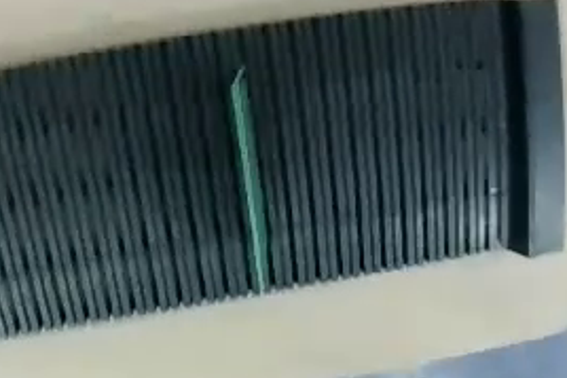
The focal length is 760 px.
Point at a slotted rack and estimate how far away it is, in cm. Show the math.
Position in the image: (34, 218)
Endpoints: (173, 38), (220, 300)
Span in the image = sqrt((220 - 173)**2 + (300 - 38)**2) = 266 px
True span ~ 17.6 cm
Depth = focal length * true span / span in the image = 760 * 17.6 / 266 = 50.3 cm
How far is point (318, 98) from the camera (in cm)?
46.6
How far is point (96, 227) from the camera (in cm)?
48.2
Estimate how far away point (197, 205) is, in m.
0.485
